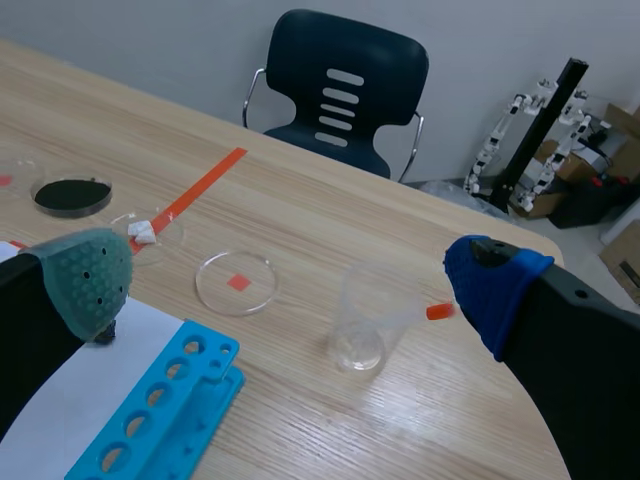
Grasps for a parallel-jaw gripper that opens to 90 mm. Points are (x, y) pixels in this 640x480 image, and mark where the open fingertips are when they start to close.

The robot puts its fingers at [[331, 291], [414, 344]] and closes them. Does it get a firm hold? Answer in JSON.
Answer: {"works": true}

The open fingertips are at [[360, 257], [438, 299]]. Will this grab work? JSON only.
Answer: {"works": false, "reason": "misses"}

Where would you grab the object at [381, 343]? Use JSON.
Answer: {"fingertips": [[331, 294], [417, 337]]}

